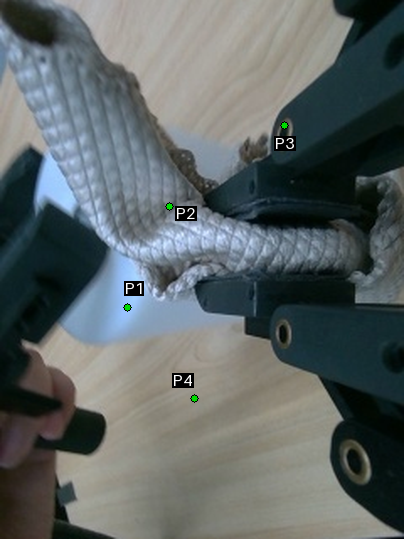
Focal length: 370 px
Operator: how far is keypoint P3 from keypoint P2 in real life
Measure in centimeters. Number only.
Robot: 3.1
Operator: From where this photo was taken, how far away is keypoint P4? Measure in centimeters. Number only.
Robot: 26.4
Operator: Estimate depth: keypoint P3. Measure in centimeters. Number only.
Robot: 7.2
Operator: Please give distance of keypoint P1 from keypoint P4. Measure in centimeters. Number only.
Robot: 19.1
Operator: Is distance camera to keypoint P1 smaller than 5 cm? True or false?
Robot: False
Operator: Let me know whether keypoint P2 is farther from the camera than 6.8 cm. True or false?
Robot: True
